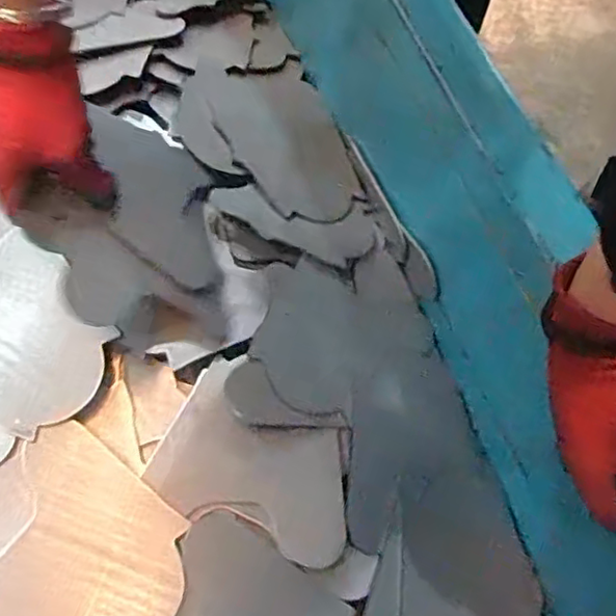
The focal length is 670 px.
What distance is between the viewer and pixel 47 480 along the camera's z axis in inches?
17.40

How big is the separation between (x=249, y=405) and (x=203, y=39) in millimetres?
377

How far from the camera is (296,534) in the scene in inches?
17.91

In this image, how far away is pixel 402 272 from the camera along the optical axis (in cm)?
56.8

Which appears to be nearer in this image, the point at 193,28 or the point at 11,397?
the point at 11,397

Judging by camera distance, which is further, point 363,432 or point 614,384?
point 363,432

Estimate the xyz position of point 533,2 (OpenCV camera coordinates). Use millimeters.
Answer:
(291, -394, 859)

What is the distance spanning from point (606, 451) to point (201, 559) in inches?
10.31

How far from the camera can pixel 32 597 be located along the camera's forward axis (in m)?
0.411

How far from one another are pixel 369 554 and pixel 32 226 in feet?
1.023

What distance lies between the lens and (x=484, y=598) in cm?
47.6

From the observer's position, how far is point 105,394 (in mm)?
477

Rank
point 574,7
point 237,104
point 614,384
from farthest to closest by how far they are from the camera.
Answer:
point 574,7 > point 237,104 > point 614,384

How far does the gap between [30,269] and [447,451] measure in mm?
340

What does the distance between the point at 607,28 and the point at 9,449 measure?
2.853 ft

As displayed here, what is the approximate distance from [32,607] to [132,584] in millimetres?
59

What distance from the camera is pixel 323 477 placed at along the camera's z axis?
47.3cm

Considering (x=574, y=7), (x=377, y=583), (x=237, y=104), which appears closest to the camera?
(x=377, y=583)

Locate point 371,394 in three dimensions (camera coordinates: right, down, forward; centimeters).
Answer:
(4.8, 6.6, 51.2)

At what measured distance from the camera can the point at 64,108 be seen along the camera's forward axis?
425mm

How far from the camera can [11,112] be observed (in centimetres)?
40.9

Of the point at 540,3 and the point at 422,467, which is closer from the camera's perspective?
the point at 422,467

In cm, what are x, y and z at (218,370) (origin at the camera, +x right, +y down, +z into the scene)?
(-6.6, 4.6, 49.4)
